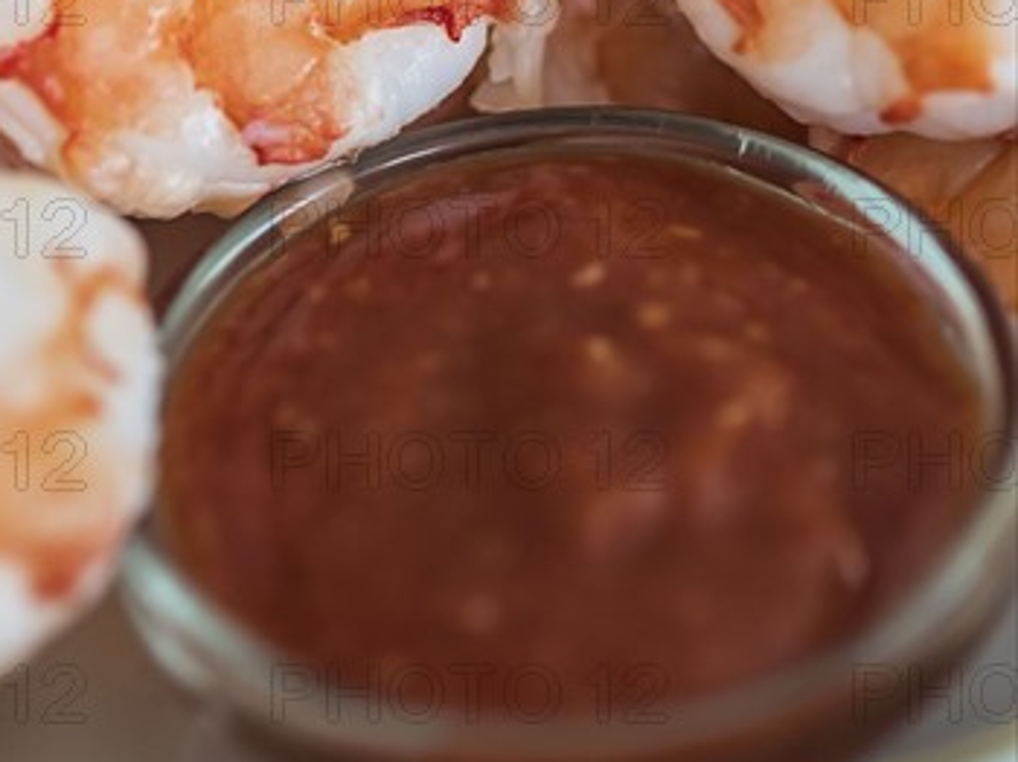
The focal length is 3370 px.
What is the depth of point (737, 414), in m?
0.220
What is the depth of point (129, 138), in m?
0.235
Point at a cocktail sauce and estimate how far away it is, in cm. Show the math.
Location: (568, 434)
Edge pixels: (167, 463), (981, 405)
Size in the image = √((981 − 167)² + (463 − 405)²) = 816 px
Physical size ≈ 5.4 cm
Distance = focal length × physical size ÷ size in the image = 3370 × 5.4 ÷ 816 = 22.3 cm
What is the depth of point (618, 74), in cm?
26.7
